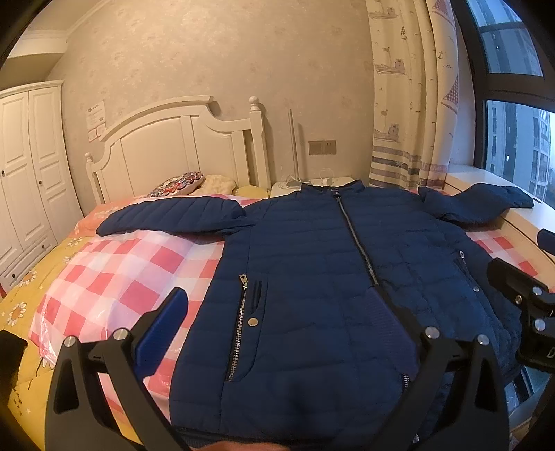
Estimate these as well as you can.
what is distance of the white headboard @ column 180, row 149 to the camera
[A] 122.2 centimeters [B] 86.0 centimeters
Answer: A
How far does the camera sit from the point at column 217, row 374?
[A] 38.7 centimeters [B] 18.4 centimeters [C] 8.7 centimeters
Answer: B
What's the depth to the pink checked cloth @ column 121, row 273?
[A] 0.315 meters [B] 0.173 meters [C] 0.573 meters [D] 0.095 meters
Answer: A
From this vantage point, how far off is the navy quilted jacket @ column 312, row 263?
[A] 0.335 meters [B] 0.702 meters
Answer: A
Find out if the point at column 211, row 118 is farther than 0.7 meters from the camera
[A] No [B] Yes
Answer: B
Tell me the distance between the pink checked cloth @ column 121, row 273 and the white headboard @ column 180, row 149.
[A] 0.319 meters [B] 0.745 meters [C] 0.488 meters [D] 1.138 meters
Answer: D
